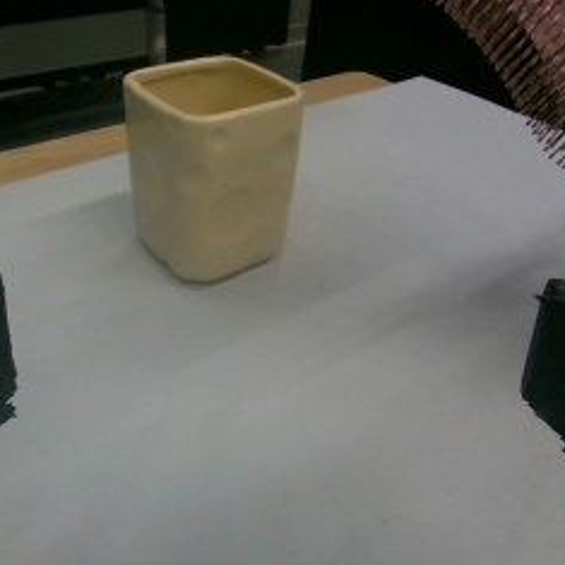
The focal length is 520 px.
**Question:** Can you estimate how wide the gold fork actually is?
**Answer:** I don't see the gold fork anywhere in the frame.

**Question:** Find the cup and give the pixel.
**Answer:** 215,169

